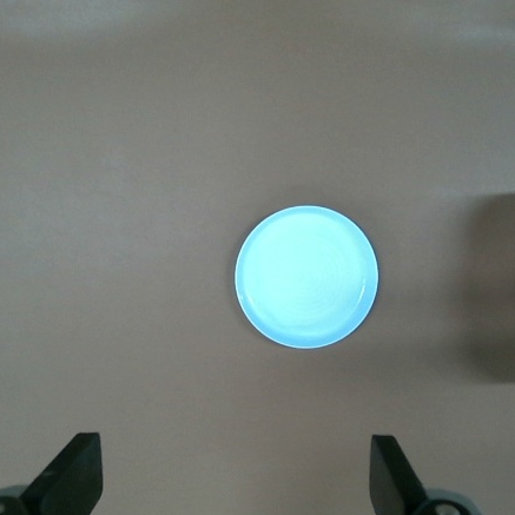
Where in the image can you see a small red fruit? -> Small red fruit not visible.
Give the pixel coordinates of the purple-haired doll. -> Not in this picture.
